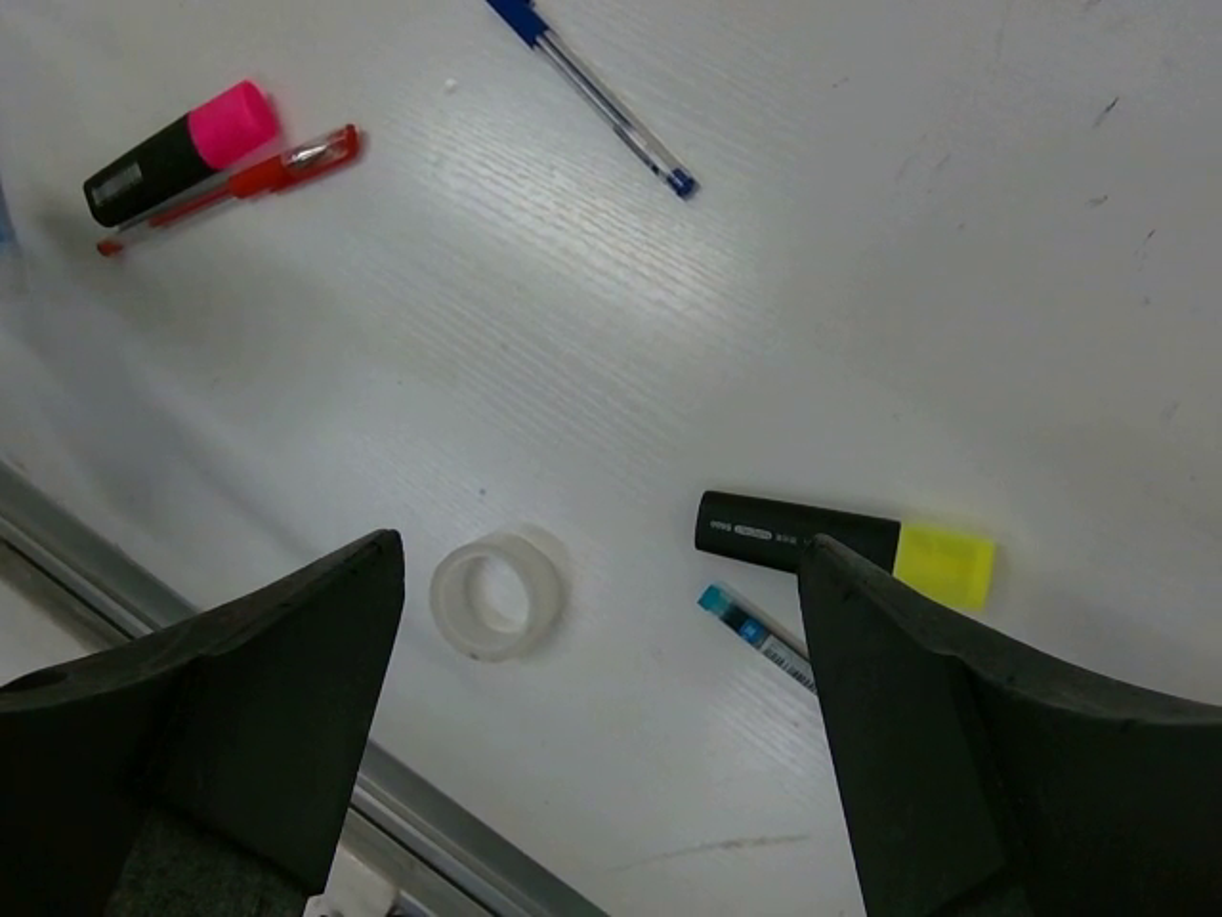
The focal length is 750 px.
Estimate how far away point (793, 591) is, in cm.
29.2
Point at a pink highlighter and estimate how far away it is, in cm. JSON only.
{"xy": [231, 125], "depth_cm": 31.7}
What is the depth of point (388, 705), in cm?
35.0
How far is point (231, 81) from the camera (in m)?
0.332
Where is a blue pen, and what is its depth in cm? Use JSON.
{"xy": [613, 106], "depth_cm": 28.8}
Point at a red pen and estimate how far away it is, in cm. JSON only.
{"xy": [337, 148], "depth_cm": 31.6}
